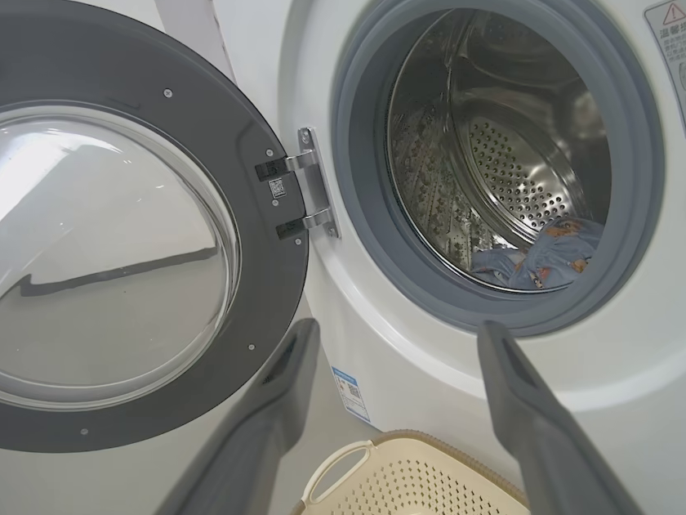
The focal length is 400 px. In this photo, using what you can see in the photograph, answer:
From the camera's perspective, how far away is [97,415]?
445 mm

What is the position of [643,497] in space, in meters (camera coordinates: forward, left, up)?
(0.327, -0.276, -0.222)

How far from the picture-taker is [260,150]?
1.481 feet

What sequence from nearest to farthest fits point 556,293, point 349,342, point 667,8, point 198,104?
point 667,8
point 556,293
point 198,104
point 349,342

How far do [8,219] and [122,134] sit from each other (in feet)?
0.390

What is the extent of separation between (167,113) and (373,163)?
8.64 inches

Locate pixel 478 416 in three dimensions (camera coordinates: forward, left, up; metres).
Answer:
(0.446, -0.158, -0.186)

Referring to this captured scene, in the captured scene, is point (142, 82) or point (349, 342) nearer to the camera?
point (142, 82)

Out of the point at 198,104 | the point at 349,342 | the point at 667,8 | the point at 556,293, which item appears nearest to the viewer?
the point at 667,8

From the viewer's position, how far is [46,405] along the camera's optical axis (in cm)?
41.4

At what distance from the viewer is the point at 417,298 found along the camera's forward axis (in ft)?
1.533

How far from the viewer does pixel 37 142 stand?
0.360 m

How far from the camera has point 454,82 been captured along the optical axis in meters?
0.612

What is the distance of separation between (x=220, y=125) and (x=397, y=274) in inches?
9.88

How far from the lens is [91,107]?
0.373 meters

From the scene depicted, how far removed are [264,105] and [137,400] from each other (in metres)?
0.365

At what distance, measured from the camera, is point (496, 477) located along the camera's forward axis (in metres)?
0.412

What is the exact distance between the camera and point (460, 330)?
44.0 cm

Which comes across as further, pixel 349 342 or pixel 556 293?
pixel 349 342

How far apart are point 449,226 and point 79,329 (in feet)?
1.685

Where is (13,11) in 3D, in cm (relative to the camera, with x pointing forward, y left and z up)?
(33.4, 26.4, 19.8)

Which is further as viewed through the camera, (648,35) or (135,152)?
(135,152)

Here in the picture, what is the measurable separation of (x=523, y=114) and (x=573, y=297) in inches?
14.74
